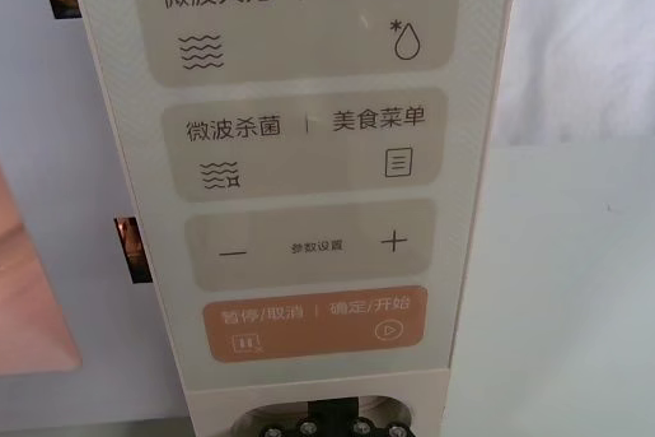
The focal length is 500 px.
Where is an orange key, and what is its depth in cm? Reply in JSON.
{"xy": [314, 322], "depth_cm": 13.4}
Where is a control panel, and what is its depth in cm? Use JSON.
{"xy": [293, 139], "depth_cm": 10.5}
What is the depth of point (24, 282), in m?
0.216
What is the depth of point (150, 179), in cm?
10.7
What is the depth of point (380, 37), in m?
0.094
